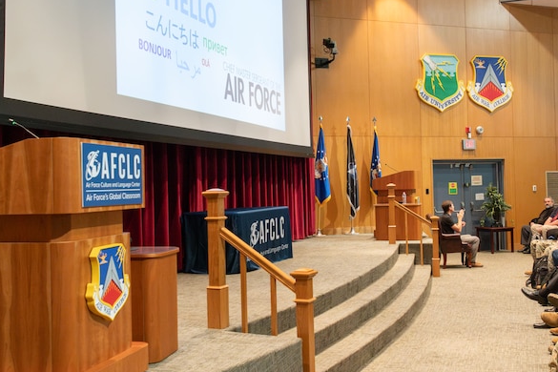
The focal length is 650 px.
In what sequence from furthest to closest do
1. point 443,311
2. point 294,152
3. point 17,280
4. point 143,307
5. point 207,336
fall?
point 294,152 > point 443,311 > point 207,336 > point 143,307 > point 17,280

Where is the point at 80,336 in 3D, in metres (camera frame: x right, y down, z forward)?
(-0.66, 0.50, 2.17)

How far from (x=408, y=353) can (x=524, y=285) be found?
12.7 ft

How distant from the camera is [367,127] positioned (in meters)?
12.2

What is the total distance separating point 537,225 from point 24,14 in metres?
9.99

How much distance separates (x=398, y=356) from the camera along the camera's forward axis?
5.10m

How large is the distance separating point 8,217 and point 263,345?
1.53m

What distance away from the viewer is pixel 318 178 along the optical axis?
11.2m

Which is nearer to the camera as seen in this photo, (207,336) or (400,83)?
(207,336)

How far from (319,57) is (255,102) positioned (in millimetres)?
4355

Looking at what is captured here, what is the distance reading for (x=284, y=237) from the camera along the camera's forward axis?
22.6ft

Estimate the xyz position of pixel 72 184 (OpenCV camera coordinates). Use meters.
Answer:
(-0.68, -0.01, 2.14)

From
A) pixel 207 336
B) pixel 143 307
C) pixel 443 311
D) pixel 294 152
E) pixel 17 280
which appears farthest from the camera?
pixel 294 152

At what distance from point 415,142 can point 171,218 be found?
278 inches

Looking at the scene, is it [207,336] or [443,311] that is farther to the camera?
[443,311]

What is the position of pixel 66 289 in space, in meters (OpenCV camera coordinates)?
(-0.69, 0.34, 2.13)

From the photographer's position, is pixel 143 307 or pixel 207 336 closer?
pixel 143 307

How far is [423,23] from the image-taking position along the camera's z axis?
12.6 m

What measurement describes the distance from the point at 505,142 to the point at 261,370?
1100cm

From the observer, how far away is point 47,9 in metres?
4.17

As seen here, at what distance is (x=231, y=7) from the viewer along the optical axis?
685 centimetres

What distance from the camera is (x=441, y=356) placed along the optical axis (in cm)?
509

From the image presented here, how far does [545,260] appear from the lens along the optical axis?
24.8ft
